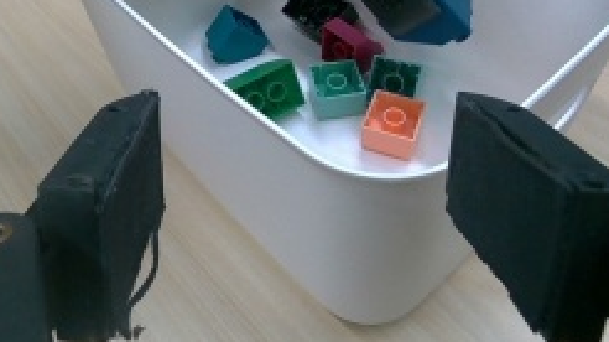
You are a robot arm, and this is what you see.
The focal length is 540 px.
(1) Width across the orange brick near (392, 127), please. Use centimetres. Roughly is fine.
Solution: 3 cm.
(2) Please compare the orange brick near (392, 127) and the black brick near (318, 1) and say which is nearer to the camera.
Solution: The orange brick.
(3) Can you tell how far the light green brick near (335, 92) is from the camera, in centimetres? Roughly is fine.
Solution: 34 cm.
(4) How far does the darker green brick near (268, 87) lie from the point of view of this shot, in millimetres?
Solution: 342 mm.
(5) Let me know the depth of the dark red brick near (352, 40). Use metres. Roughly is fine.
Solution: 0.36 m.
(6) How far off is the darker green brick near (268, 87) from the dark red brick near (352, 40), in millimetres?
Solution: 66 mm.
